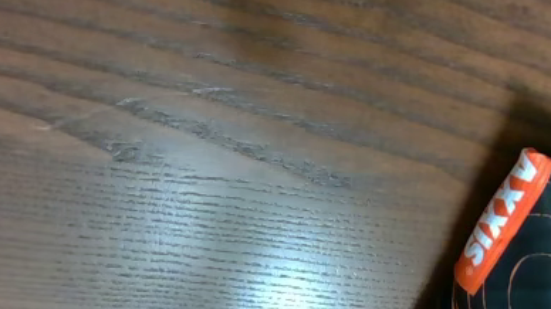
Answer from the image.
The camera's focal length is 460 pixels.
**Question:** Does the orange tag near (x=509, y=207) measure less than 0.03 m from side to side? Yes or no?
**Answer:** yes

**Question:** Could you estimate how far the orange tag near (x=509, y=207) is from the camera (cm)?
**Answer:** 17.5

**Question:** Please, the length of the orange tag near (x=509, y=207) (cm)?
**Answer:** 6.1

